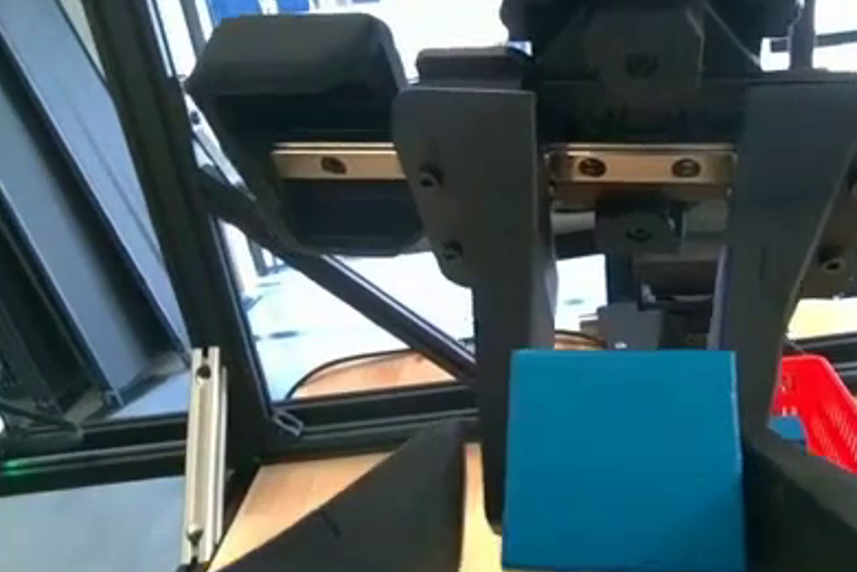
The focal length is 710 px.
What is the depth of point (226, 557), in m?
0.473
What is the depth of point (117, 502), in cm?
54.0
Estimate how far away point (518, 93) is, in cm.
13.6
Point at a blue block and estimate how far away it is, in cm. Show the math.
Location: (623, 470)
Endpoints: (507, 464), (739, 464)
Size in pixels = 739 - 507 = 232 px
Real size ≈ 3.1 cm
Depth = focal length * real size / size in pixels = 710 * 3.1 / 232 = 9.5 cm
